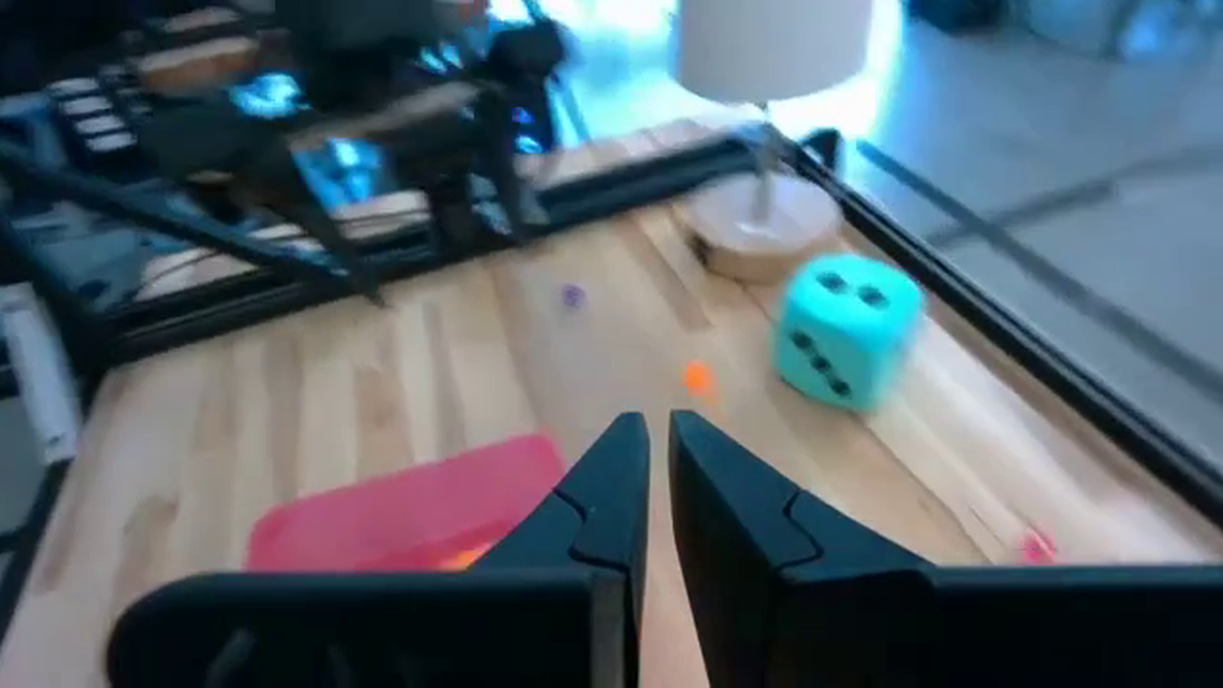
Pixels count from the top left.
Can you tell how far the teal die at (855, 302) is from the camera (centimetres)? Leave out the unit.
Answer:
42.0
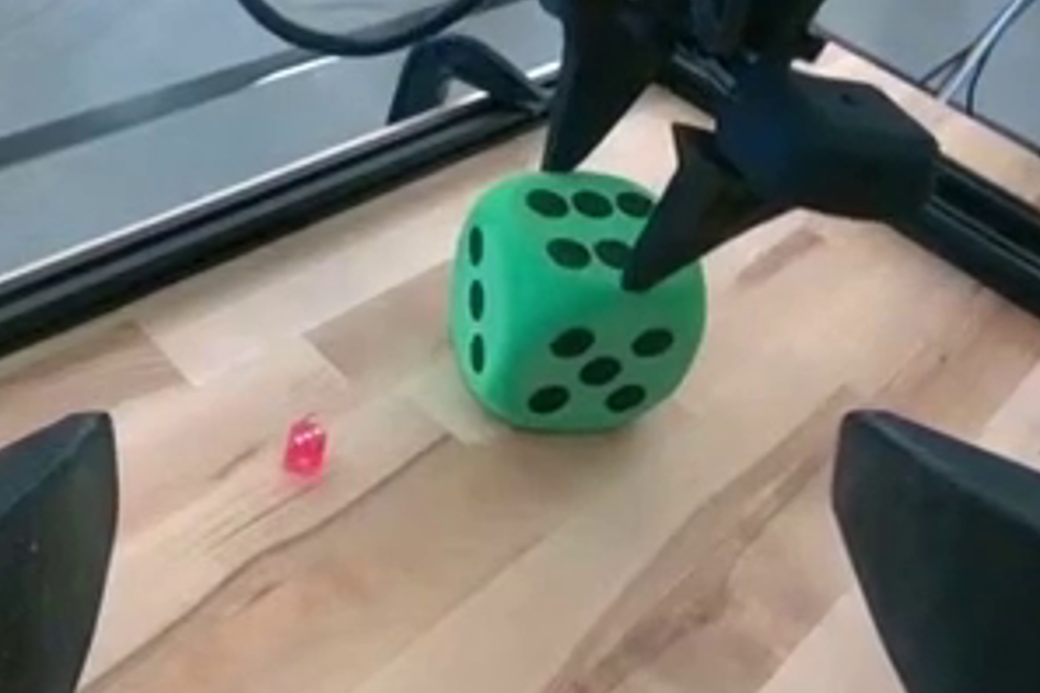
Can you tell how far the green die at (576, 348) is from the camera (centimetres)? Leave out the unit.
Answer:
43.2
